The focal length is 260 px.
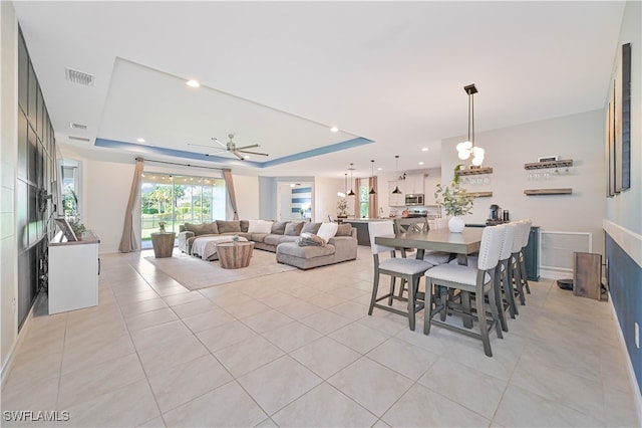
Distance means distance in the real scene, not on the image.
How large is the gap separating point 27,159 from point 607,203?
694cm

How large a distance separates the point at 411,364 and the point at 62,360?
105 inches

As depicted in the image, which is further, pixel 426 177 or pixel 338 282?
pixel 426 177

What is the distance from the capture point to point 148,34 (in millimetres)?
2301

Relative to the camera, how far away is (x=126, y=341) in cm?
234

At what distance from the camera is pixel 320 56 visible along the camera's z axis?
103 inches

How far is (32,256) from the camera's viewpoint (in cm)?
306

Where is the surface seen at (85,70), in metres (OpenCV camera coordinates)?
(-2.59, -1.57, 2.91)

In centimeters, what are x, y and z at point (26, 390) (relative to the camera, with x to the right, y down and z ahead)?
(-189, 113, 170)

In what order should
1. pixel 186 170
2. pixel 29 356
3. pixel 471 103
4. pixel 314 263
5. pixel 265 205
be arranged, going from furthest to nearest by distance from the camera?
pixel 265 205 → pixel 186 170 → pixel 314 263 → pixel 471 103 → pixel 29 356

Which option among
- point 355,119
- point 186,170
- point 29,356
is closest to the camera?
point 29,356

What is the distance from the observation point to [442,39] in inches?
92.7

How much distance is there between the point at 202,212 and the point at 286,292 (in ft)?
21.7

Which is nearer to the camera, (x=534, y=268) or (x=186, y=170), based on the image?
(x=534, y=268)

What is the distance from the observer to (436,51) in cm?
253

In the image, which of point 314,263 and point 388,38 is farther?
point 314,263

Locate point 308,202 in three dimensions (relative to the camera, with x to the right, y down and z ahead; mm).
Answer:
(-589, -542, 12453)

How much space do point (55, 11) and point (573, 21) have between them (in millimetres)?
4095

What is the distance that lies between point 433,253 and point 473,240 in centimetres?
117

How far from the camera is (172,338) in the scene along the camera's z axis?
240 cm

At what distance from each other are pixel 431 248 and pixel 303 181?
31.8ft

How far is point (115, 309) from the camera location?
3.07m

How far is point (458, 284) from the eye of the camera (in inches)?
91.0
